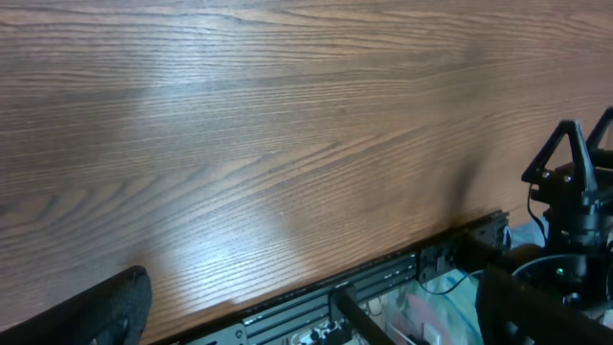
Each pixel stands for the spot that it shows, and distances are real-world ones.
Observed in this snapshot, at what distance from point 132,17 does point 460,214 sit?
1.921 ft

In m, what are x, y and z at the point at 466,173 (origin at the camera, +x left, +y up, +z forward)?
(-0.292, -0.001, 0.566)

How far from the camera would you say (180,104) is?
0.328 m

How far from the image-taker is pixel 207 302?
396mm

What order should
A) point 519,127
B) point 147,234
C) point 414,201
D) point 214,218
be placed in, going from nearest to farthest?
point 147,234, point 214,218, point 414,201, point 519,127

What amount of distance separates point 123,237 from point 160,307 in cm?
10.1

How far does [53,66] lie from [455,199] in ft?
1.955

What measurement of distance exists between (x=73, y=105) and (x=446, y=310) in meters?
0.650

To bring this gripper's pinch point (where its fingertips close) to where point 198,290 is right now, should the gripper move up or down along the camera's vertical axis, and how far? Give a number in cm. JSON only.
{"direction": "down", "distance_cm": 11.3}

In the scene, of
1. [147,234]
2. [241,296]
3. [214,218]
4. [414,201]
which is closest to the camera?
[147,234]

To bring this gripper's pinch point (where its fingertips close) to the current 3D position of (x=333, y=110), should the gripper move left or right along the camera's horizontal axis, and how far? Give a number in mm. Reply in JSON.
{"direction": "right", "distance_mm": 36}

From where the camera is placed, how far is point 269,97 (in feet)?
1.209

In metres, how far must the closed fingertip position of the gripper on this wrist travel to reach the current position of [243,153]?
0.291

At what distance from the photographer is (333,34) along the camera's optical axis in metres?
0.386

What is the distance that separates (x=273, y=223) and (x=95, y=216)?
199mm

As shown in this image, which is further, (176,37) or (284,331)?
(284,331)

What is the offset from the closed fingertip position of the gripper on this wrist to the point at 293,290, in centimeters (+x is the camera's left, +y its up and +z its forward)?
(1.9, -13.7, 35.6)

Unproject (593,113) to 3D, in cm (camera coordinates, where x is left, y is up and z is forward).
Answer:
(-66.8, 14.0, 72.0)

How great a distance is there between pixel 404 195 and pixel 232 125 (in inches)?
11.89

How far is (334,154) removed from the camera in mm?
429

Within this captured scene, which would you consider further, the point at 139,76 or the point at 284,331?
the point at 284,331

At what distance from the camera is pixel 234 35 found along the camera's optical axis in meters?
0.335

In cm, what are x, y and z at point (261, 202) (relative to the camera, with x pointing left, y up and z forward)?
(5.8, -3.7, 39.7)

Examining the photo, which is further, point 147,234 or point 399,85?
point 399,85

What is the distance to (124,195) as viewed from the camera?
324 millimetres

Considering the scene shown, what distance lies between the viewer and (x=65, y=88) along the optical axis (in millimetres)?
282

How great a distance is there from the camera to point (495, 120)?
0.566 meters
